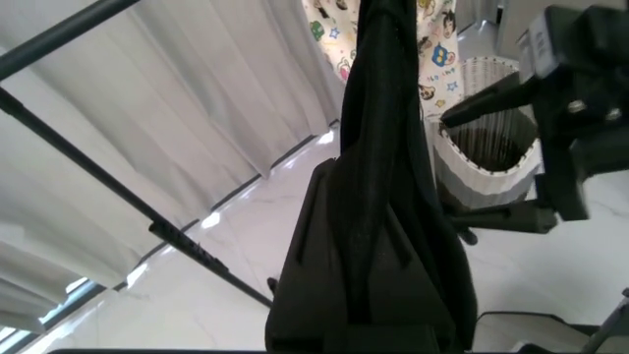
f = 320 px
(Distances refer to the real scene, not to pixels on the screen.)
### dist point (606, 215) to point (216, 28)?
approx 165.9 centimetres

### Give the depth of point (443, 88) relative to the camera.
About 72.4 centimetres.

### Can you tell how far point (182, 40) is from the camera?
It's about 131.6 centimetres away.

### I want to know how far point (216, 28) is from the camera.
Looks like 136.1 centimetres.

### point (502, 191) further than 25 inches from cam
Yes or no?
Yes.

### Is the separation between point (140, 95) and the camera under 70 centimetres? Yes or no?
No.

